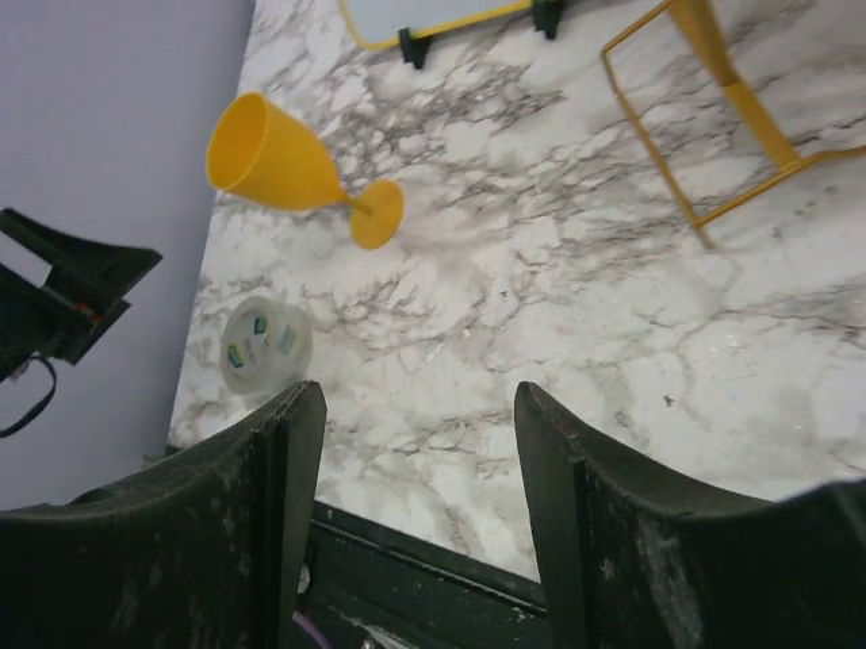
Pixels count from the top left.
**Question:** Please indicate whether the tape roll is to the left or right of the robot's gripper in the image.
a. right
b. left
**Answer:** b

**Question:** Considering only the vertical axis of the image, is the yellow goblet down or up from the tape roll?
a. up
b. down
**Answer:** a

**Question:** Quick one: left or right to back the gripper off from the yellow goblet?
a. left
b. right
**Answer:** b

